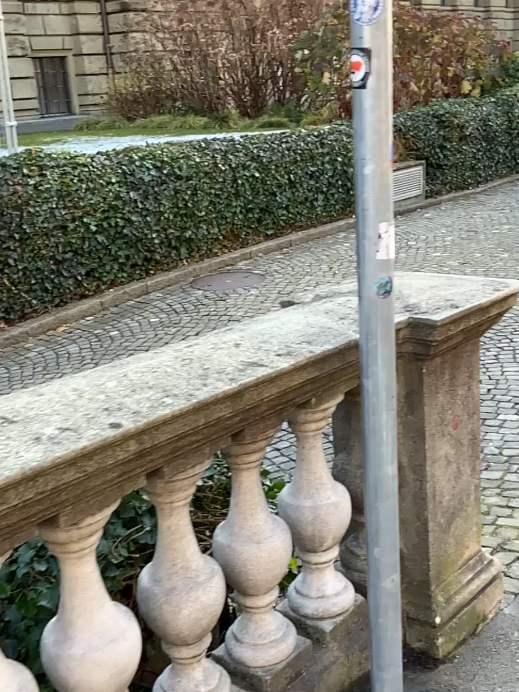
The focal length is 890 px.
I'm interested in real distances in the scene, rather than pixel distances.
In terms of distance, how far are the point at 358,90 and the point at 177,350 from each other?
66cm

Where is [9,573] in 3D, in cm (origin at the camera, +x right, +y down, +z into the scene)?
(-61, 55, 216)

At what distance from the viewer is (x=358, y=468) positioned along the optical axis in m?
2.53

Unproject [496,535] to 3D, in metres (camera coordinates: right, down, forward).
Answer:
(0.90, 0.72, 3.34)

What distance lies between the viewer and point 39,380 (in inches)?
69.4

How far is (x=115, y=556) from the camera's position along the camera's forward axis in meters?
1.95

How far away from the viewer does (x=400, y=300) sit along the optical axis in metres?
2.40

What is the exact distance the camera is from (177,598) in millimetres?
1957

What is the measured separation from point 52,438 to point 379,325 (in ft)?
2.77

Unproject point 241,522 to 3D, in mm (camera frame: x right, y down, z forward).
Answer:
(-44, 424, 2118)

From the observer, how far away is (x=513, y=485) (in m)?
3.81

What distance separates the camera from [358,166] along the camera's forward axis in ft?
5.76

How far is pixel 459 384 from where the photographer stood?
2.60m

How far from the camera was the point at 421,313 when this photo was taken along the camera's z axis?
236 cm
